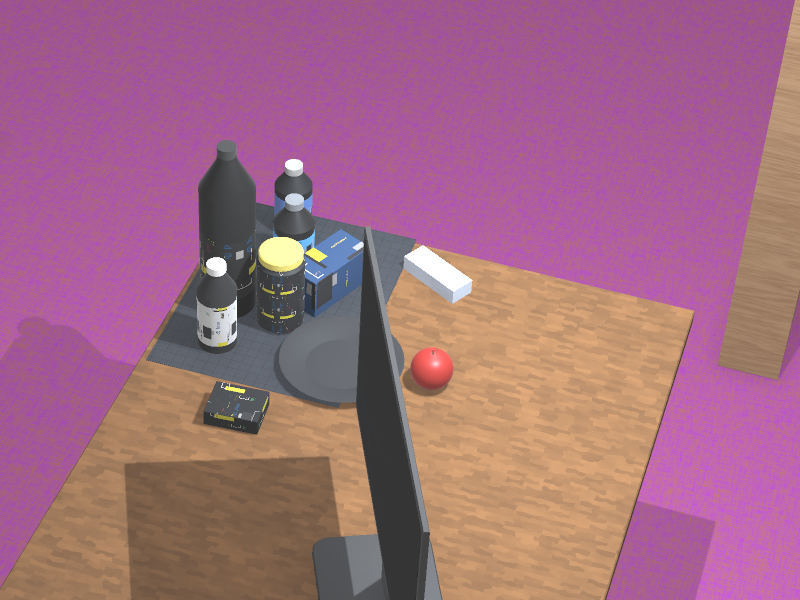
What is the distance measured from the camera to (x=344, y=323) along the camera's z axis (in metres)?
3.197

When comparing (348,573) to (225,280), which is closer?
(348,573)

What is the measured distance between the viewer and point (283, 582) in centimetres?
281.5

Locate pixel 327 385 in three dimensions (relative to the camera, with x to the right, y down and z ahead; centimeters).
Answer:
(-11.1, 13.1, 310.4)

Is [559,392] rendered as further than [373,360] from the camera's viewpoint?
Yes

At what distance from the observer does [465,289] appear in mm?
3270

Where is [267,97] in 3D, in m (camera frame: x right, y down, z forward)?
(-0.331, -0.505, 5.058)

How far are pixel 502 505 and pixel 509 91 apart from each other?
233.8cm

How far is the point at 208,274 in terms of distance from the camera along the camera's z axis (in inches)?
121.02

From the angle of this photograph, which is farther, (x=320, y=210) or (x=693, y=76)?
(x=693, y=76)

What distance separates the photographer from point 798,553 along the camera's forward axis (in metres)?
4.014

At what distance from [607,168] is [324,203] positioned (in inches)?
27.68

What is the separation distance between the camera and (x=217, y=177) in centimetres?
304.9

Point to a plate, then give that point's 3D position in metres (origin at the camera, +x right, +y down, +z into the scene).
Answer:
(326, 358), at (-0.114, 0.091, 3.149)

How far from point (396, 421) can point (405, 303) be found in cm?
79.0

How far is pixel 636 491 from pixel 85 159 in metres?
2.247

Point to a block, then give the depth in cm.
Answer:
[437,274], 327.6 cm

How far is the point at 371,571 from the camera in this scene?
2.825 m

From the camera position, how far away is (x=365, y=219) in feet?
15.488
